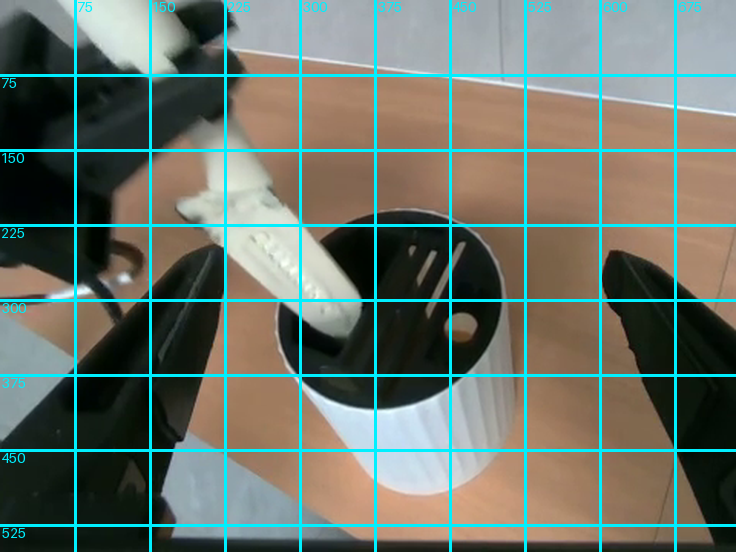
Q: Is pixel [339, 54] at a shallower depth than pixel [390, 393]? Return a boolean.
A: false
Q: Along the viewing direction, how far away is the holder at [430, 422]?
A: 31.2 centimetres
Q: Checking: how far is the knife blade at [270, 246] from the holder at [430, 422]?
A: 14.5 centimetres
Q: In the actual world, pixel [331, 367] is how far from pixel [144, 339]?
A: 21.0 centimetres
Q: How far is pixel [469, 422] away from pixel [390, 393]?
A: 7.7 centimetres
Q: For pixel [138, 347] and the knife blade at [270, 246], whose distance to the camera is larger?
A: the knife blade at [270, 246]
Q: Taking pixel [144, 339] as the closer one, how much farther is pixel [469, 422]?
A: 23.7 centimetres
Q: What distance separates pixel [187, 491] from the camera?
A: 136.8 centimetres
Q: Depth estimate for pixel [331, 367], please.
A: 30.7 centimetres
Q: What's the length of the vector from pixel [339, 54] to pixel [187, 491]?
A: 118.2 centimetres
